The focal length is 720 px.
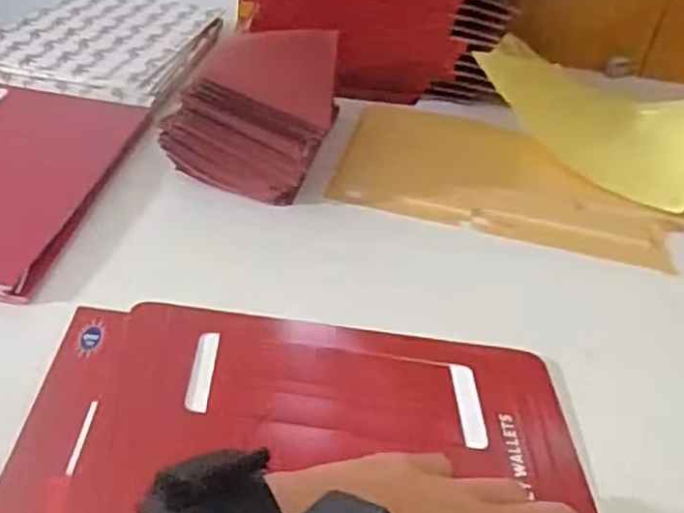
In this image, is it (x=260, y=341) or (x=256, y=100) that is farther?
(x=256, y=100)

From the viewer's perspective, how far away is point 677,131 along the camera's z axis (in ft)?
2.178

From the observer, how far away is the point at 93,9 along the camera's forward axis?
771 millimetres

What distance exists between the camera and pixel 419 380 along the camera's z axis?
1.274 ft

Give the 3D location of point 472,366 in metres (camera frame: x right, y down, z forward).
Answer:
(0.066, 0.060, 0.402)

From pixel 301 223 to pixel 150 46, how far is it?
30.0 cm

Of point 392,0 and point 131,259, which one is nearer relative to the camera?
point 131,259

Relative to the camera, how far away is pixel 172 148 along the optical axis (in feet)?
1.690

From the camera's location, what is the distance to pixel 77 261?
42.0 centimetres

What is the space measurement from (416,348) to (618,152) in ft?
1.010

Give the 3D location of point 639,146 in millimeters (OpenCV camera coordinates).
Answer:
(232, -86, 638)

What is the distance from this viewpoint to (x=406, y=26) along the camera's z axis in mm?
683

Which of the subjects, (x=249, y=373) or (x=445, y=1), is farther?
(x=445, y=1)

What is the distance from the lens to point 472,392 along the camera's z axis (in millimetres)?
385

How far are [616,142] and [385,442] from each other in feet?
1.302

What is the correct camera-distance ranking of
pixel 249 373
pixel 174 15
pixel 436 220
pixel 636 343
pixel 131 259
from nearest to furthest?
pixel 249 373 → pixel 131 259 → pixel 636 343 → pixel 436 220 → pixel 174 15

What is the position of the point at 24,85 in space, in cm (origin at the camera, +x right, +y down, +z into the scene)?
(-27.7, -14.9, 59.6)

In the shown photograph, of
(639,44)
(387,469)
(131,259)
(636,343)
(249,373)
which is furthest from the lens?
(639,44)

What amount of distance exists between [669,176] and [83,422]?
0.480 metres

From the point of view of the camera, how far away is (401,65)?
70.0 centimetres

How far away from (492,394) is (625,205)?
0.255m

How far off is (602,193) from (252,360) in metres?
0.331

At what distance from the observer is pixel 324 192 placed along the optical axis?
1.789 feet
